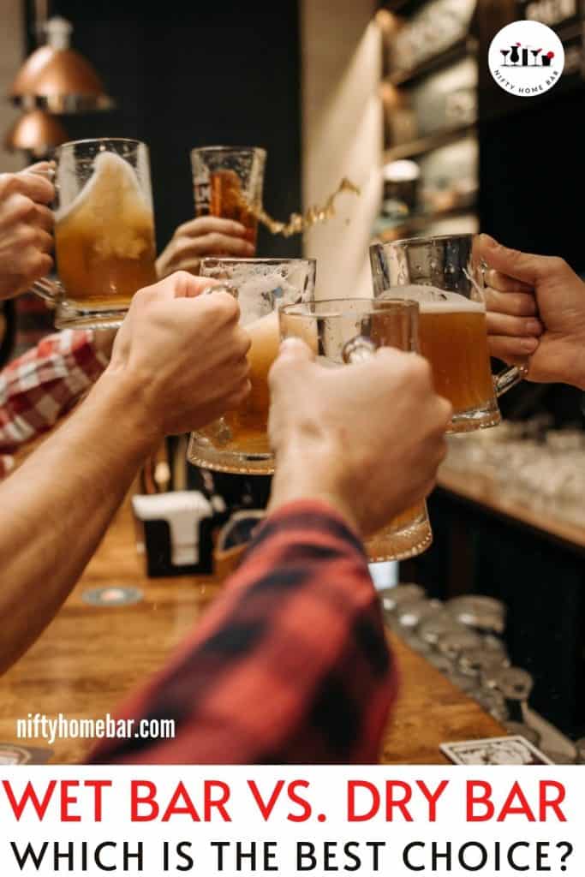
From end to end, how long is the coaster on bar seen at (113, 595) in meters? 0.10 m
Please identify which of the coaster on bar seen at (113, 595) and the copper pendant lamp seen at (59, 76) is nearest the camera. The coaster on bar
